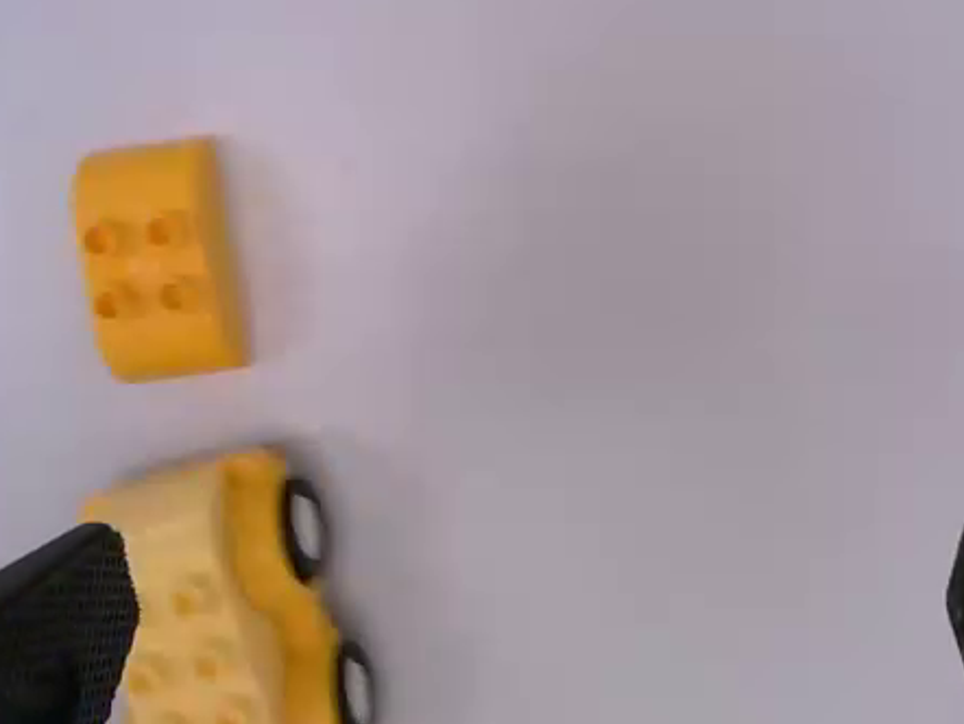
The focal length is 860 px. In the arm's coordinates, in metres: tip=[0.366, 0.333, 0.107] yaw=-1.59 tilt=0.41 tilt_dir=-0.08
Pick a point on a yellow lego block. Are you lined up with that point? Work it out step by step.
Yellow lego block: at (149, 201)
Where the gripper would land: (527, 359)
Error right in the picture ≈ -0.091 m
Error up in the picture ≈ 0.043 m
Picture right, in the arm's axes = (cos(yaw), sin(yaw)) = (cos(-1.59), sin(-1.59)) = (-0.019, -1.000)
Picture up, in the arm's axes = (-sin(yaw), cos(yaw)) = (1.000, -0.019)
Move = error right * picture right + error up * picture up = -0.091 * (-0.019, -1.000) + 0.043 * (1.000, -0.019) = (0.045, 0.090) m
Goal = tip + move = (0.366, 0.333) + (0.045, 0.090) = (0.411, 0.423) m
Length of the move = sqrt(0.045^2 + 0.090^2) = 0.101 m
Lined up (within 0.02 m)? 0.101 >= 0.02, so no
